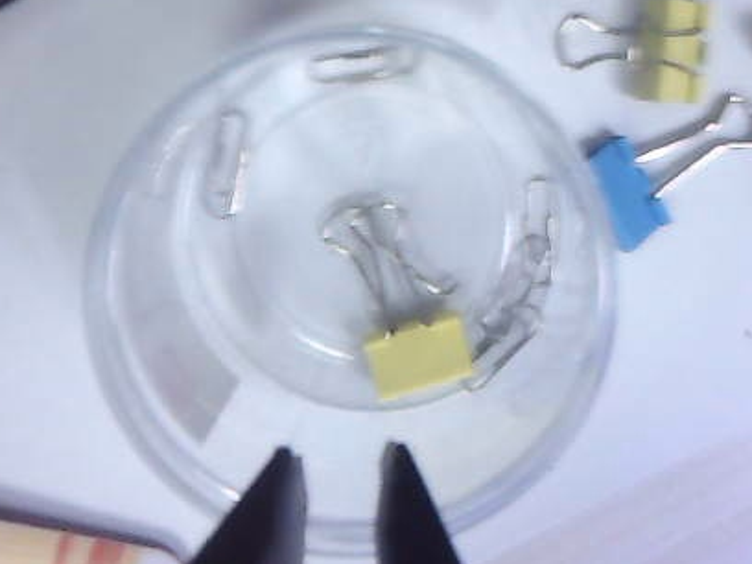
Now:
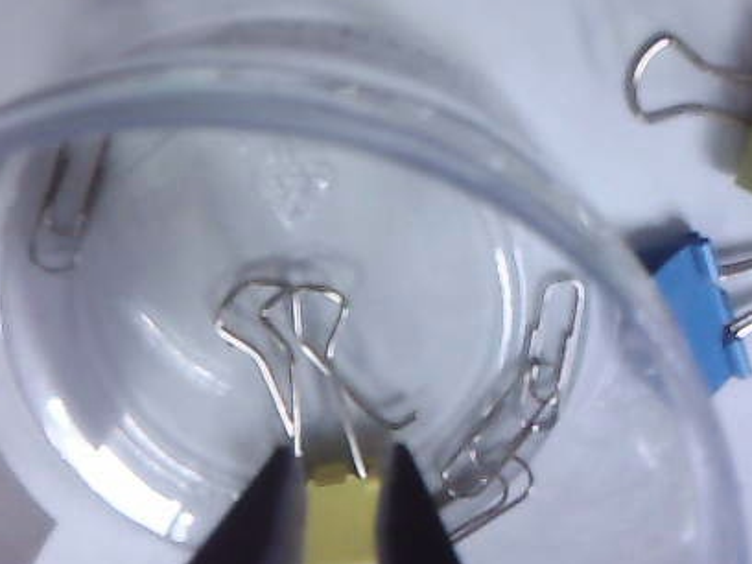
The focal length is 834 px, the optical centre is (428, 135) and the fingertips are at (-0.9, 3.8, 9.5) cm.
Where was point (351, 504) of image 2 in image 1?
[425, 339]
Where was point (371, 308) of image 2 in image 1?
[422, 218]
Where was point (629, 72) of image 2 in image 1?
[555, 41]
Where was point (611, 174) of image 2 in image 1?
[557, 106]
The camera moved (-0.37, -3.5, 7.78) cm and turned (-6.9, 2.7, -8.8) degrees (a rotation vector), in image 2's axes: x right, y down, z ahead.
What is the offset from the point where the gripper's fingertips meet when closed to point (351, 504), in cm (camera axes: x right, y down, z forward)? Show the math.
In image 1: (425, 339)
Lens distortion: small
With the camera's turn undone = (425, 339) rotated by (6.9, -2.7, 8.8) degrees = (363, 230)
Shift in y = 230 - 504 = -274 px
Pixels from centre = 230 - 135 = 95 px
Depth = (focal length · move down - pixels from centre · move ahead) / shift = (834 · (-3.5) - 95 · 7.78) / (-274) = (-2919 - 739.1) / (-274) = -3658.1 / (-274) = 13.4 cm
Right of the camera = (x - centre x) · depth / focal length = (351 - 428) · 13.4 / 834 = -1.2 cm
Down from the camera = (y - centre y) · depth / focal length = (504 - 135) · 13.4 / 834 = 5.9 cm
From the fingertips = (right, down, depth) - fingertips = (-1.2, 5.9, 13.4) - (-0.9, 3.8, 9.5) = (-0.3, 2.1, 3.9) cm
Would the fingertips close on that exact spot? no
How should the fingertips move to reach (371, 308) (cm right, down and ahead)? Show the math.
In image 1: (422, 218)
Lens distortion: small
With the camera's turn undone = (422, 218) rotated by (6.9, -2.7, 8.8) degrees = (378, 113)
Shift in y = 113 - 308 = -195 px
Pixels from centre = 113 - 135 = -22 px
Depth = (focal length · move down - pixels from centre · move ahead) / shift = (834 · (-3.5) - (-22) · 7.78) / (-195) = (-2919 - (-171.16)) / (-195) = -2747.84 / (-195) = 14.1 cm
Right of the camera = (x - centre x) · depth / focal length = (371 - 428) · 14.1 / 834 = -1.0 cm
Down from the camera = (y - centre y) · depth / focal length = (308 - 135) · 14.1 / 834 = 2.9 cm
From the fingertips = (right, down, depth) - fingertips = (-1.0, 2.9, 14.1) - (-0.9, 3.8, 9.5) = (-0.1, -0.9, 4.6) cm
Would the fingertips close on that exact spot? no
